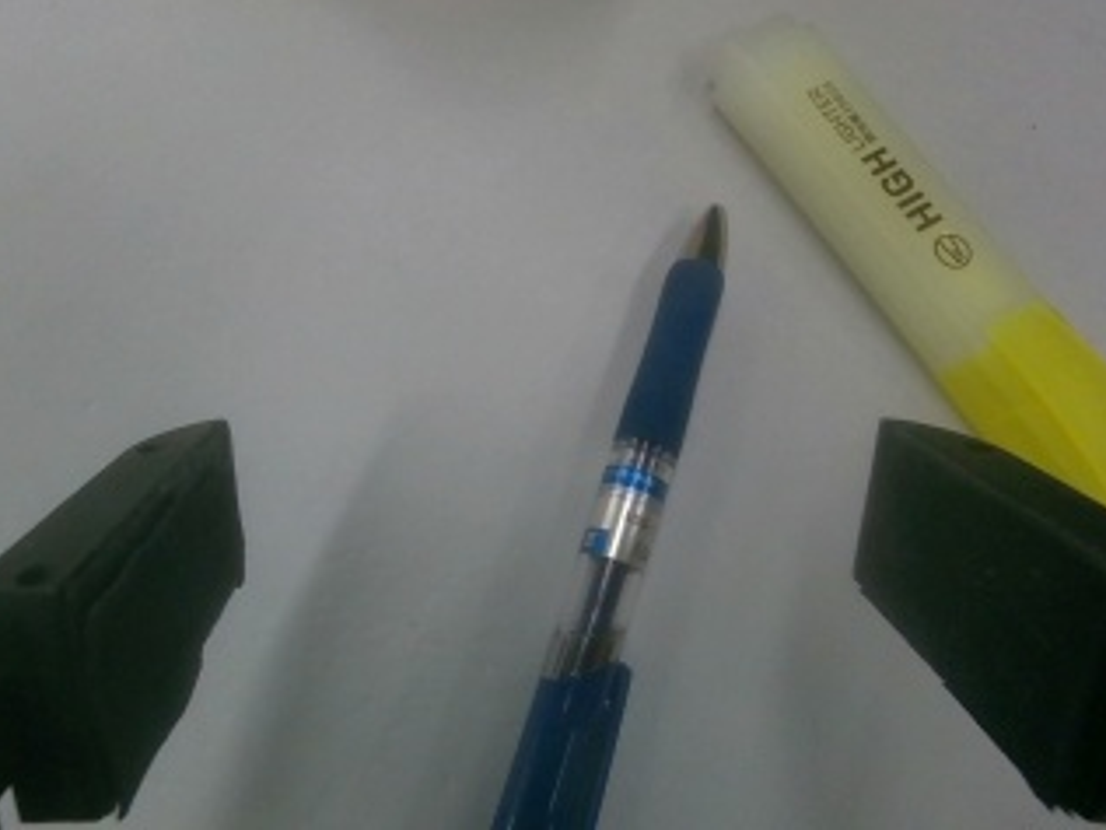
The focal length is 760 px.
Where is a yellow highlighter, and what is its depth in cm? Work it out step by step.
Pixel: (1041, 397)
Opposite edges: (893, 322), (990, 236)
Apparent size = sqrt((990 - 893)^2 + (322 - 236)^2) = 130 px
Physical size: about 2.4 cm
Distance = focal length * physical size / apparent size = 760 * 2.4 / 130 = 14.0 cm
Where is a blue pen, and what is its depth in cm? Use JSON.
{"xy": [568, 740], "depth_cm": 11.9}
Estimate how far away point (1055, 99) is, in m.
0.177
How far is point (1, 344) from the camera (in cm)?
14.5
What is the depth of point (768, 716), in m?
0.133
